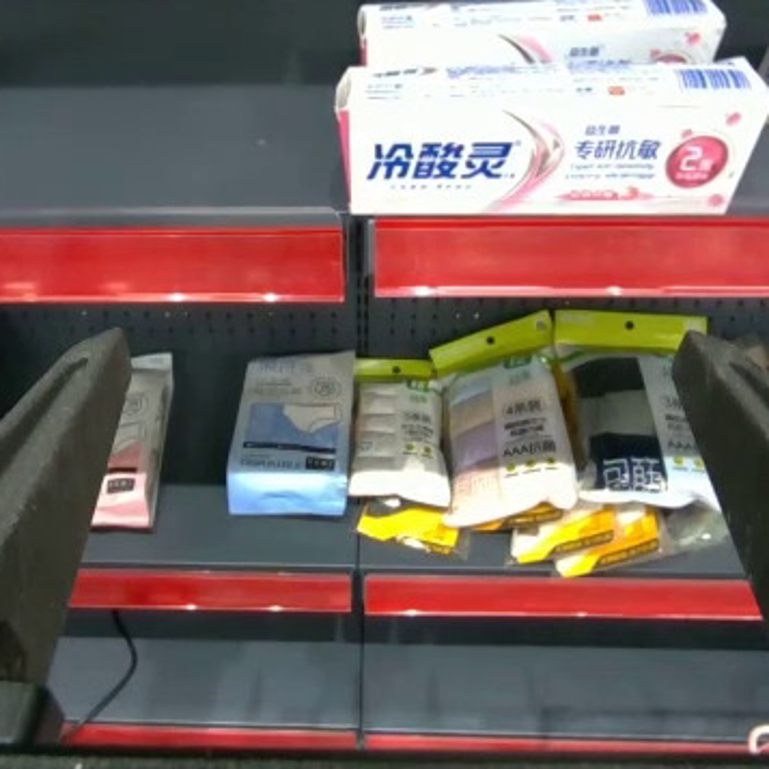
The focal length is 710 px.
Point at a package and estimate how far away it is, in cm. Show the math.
Location: (287, 459)
Opposite edges: (235, 430), (347, 435)
Size in the image = √((347 − 235)² + (435 − 430)²) = 112 px
Actual size ≈ 11.4 cm
Distance = focal length × actual size / size in the image = 710 × 11.4 / 112 = 72.3 cm
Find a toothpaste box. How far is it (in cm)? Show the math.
Location: (597, 136)
Opposite edges: (344, 144), (760, 135)
Size in the image = √((760 − 344)² + (144 − 135)²) = 416 px
Actual size ≈ 18.8 cm
Distance = focal length × actual size / size in the image = 710 × 18.8 / 416 = 32.1 cm
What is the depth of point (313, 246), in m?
0.36
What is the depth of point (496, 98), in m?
0.31
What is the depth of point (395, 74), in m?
0.33
